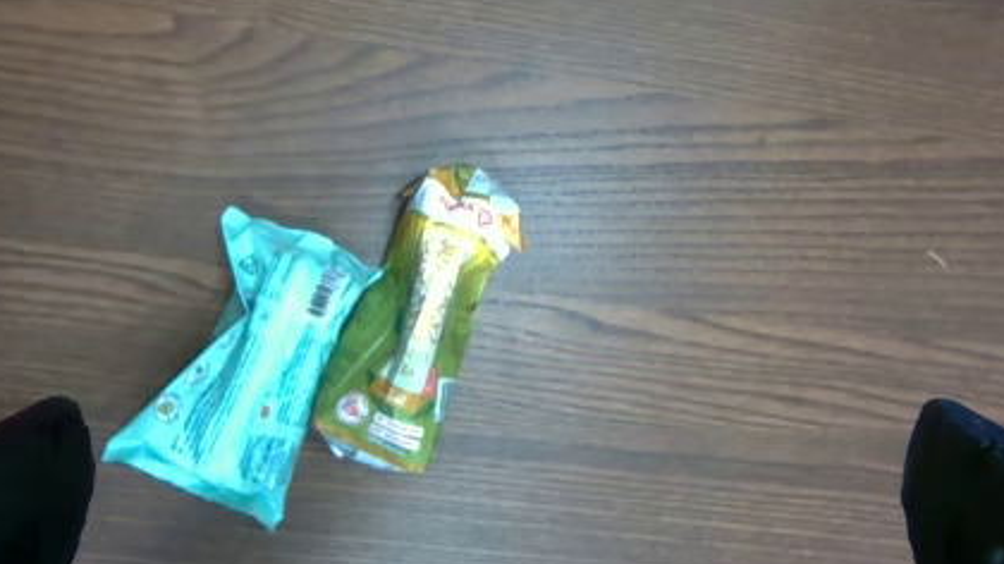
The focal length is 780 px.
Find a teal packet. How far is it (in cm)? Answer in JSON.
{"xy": [213, 438], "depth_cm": 33.5}
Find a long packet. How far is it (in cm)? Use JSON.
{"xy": [395, 366], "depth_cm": 35.1}
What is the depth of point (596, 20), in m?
0.438
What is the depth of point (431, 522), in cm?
37.6
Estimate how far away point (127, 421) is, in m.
0.362
